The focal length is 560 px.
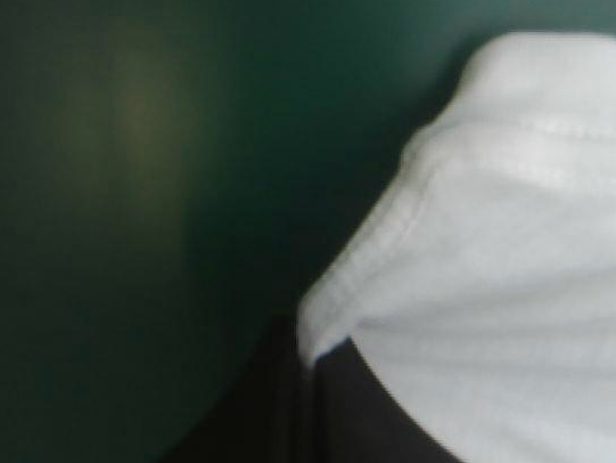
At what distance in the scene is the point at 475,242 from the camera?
11.5 cm

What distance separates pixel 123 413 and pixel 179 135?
0.076 m

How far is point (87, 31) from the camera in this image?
11.9 cm

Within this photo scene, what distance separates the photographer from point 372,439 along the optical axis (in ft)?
0.243

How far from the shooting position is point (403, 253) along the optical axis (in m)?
0.115

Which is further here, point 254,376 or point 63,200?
point 63,200

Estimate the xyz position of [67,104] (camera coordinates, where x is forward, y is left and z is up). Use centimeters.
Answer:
(12.5, 5.4, 2.8)

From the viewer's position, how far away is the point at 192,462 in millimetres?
69

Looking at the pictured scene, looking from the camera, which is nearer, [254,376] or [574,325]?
[254,376]

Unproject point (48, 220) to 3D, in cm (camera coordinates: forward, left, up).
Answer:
(13.4, 6.1, 0.3)

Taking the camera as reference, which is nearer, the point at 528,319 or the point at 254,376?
the point at 254,376

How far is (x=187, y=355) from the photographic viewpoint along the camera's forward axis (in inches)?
5.58

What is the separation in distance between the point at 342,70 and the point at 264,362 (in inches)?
2.41

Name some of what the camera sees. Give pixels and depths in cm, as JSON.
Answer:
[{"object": "white fabric", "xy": [525, 258], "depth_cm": 11.7}]

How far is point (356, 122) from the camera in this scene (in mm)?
119

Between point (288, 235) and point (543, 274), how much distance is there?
55 mm

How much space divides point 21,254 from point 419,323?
9.6 centimetres

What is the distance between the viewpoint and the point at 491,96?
0.111 m
